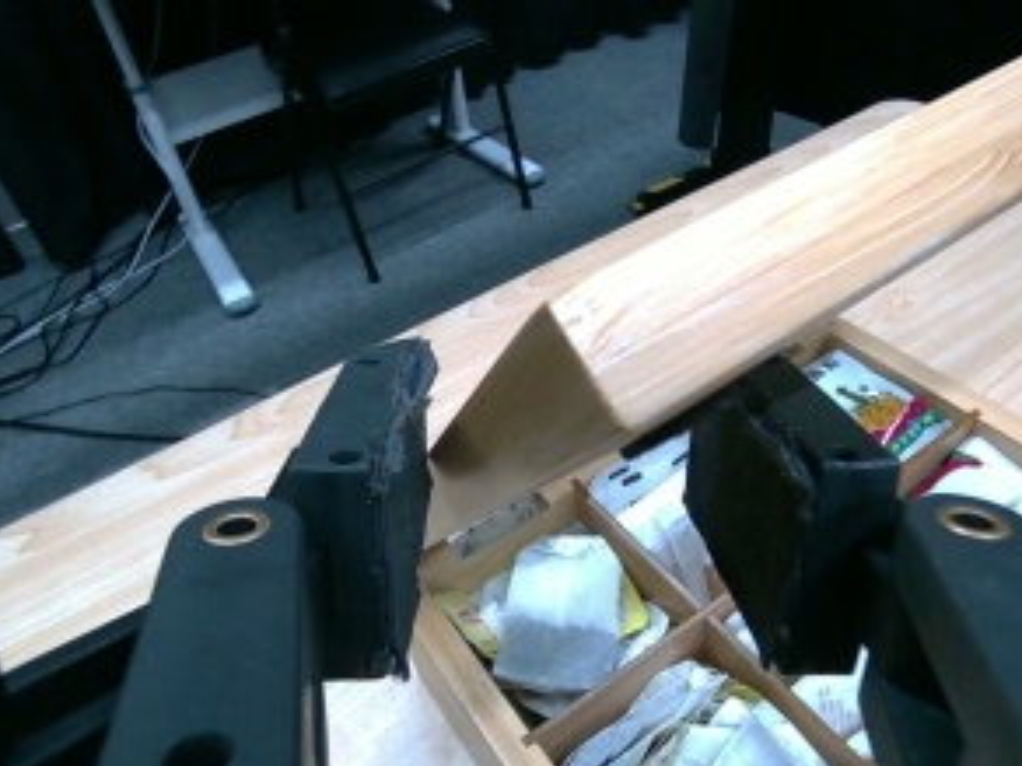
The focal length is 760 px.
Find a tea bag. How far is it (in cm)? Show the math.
Location: (558, 617)
Edge pixels: (504, 611), (616, 615)
Apparent size = √((616 - 504)² + (615 - 611)²) = 112 px
Actual size ≈ 3.8 cm
Distance = focal length · actual size / apparent size = 760 · 3.8 / 112 = 25.8 cm
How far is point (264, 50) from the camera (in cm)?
174.9
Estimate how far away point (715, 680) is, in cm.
23.1
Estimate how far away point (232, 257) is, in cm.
187.4
